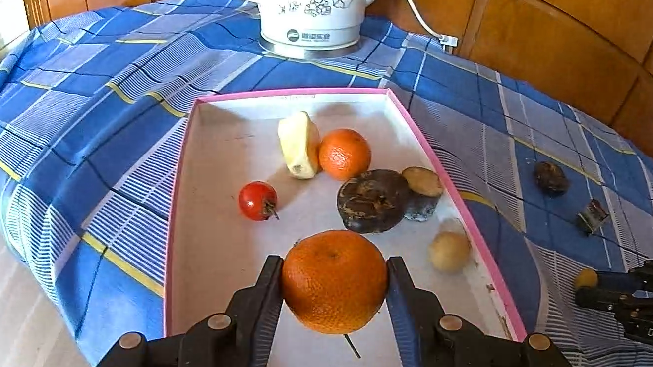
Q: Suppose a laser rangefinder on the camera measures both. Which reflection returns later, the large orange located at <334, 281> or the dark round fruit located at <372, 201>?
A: the dark round fruit
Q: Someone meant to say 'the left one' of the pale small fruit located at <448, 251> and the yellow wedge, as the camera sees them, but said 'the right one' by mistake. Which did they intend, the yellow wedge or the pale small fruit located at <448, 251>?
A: the yellow wedge
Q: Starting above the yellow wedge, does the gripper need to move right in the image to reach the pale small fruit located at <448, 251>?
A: yes
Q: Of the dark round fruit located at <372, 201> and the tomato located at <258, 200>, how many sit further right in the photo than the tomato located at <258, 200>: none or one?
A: one
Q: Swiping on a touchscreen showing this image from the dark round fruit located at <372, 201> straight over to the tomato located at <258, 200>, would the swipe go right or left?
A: left
